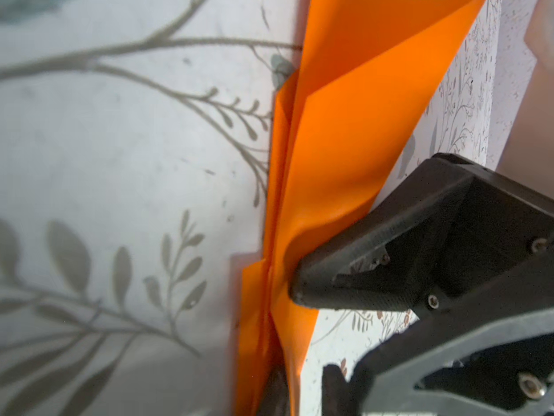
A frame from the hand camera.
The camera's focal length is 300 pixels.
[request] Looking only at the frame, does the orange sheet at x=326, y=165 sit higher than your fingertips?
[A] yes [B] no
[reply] A
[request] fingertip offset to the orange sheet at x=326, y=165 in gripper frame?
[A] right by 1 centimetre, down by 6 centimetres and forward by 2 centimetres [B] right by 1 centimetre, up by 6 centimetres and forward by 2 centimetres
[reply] B
